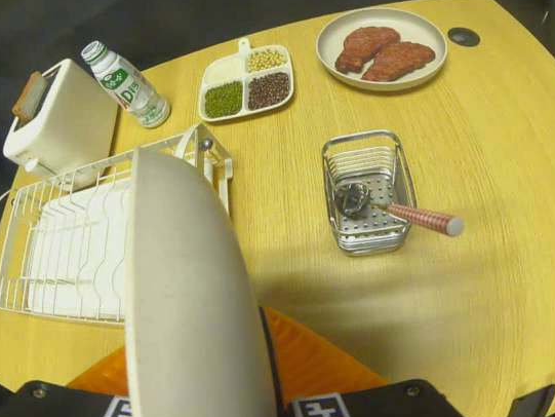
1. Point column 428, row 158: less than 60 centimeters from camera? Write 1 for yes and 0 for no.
1
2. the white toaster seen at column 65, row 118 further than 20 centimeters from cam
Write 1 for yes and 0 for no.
1
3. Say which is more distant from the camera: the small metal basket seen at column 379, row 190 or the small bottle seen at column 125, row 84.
the small bottle
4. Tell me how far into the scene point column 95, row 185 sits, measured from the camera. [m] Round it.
0.50 meters
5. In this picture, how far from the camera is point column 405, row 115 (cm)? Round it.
40 centimeters
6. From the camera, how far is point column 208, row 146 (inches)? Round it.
15 inches
